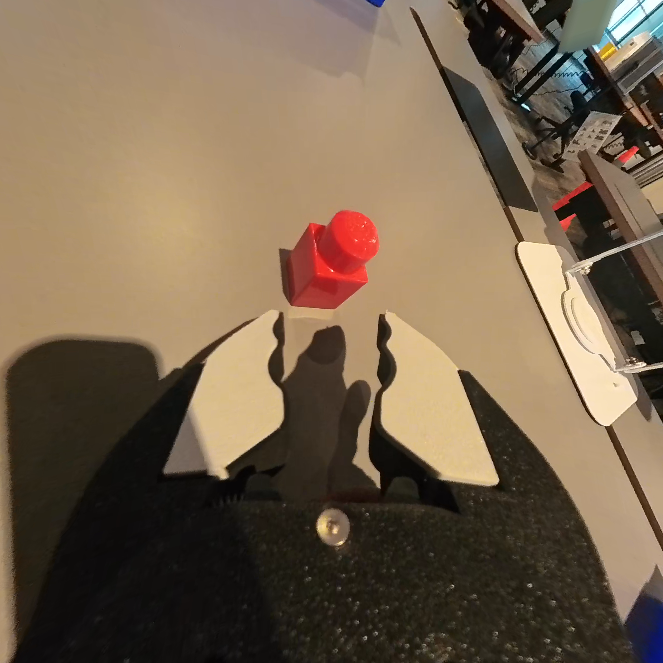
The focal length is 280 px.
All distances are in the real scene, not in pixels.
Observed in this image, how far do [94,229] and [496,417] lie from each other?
0.586 feet

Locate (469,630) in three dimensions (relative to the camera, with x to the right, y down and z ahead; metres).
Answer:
(0.019, 0.041, 0.038)

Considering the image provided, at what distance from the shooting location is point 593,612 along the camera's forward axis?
43 mm

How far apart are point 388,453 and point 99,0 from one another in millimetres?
300

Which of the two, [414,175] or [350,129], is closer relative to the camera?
[350,129]

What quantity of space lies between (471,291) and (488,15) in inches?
105.21

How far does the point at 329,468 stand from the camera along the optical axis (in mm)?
146

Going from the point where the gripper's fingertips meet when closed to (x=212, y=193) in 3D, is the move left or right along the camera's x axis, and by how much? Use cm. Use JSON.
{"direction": "left", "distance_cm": 7.0}

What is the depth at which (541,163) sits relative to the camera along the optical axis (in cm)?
334.7

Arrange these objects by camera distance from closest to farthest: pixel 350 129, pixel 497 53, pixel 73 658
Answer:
pixel 73 658
pixel 350 129
pixel 497 53

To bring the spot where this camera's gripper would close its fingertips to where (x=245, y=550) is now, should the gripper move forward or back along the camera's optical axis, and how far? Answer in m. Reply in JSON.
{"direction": "back", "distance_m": 0.098}

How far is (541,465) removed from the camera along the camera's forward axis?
63 millimetres

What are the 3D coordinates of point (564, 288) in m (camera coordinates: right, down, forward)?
(0.307, -0.057, 0.366)

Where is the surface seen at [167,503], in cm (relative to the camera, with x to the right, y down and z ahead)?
(-3.2, 3.4, 5.5)

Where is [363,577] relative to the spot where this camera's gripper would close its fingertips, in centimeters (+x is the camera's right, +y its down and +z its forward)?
(0.5, 4.8, -10.0)

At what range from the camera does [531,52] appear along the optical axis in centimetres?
422.9

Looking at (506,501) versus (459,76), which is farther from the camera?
(459,76)

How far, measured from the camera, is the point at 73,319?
0.378 feet

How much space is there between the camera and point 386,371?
9.9 centimetres

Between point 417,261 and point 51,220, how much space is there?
0.230 meters

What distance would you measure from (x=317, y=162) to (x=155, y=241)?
0.140m

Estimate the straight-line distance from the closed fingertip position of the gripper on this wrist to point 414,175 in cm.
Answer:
22.1

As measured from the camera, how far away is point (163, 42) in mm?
184

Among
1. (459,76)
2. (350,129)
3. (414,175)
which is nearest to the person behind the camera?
(350,129)

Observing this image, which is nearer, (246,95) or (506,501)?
(506,501)

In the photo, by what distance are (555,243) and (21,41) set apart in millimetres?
560

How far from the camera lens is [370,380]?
17.7cm
